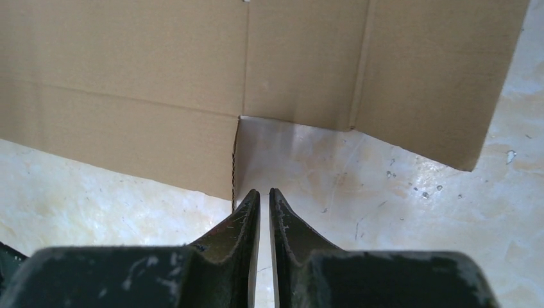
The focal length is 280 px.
[request] How far is the cardboard at <160, 84> from me, looking through this camera?
[a] 354 millimeters
[b] 156 millimeters
[c] 235 millimeters
[reply] [b]
[request] What's the depth to the surface at <473, 27>?
[a] 101 millimeters
[b] 460 millimeters
[c] 983 millimeters
[d] 216 millimeters
[reply] [a]
[request] In this picture, how far from the camera is the surface at <143, 162>?
[a] 179 millimeters
[b] 39 millimeters
[c] 83 millimeters
[reply] [a]
[request] Identify the one closer to the camera: the surface at <430, 43> or the surface at <219, 236>.
[a] the surface at <430, 43>
[b] the surface at <219, 236>
[reply] [b]
[request] How far is it from the surface at <397, 76> over to the cardboard at <160, 84>?
[a] 60 millimeters
[b] 122 millimeters
[reply] [b]
